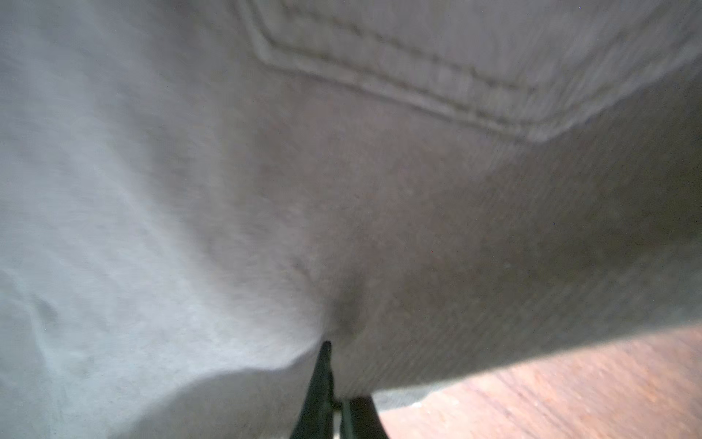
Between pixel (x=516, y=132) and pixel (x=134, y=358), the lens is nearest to pixel (x=516, y=132).
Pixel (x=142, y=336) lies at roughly 12.8 centimetres from the camera.
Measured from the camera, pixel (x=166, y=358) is 13.1 centimetres away.
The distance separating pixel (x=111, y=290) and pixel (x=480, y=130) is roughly 16.8 centimetres.
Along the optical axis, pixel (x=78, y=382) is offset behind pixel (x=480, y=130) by 8.8 centimetres.
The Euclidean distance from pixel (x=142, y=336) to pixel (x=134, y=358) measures 2.2 centimetres.
